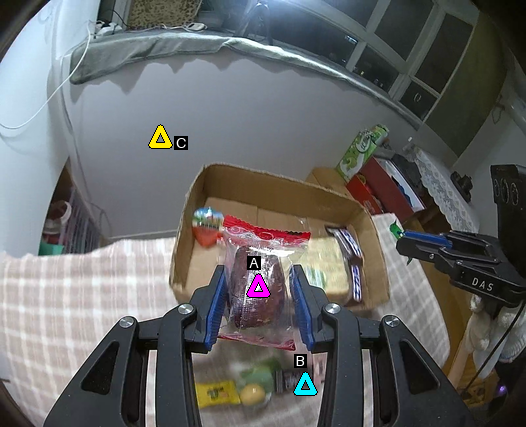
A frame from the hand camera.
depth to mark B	7 inches
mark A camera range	4 inches
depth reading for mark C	20 inches
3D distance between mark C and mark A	23 inches
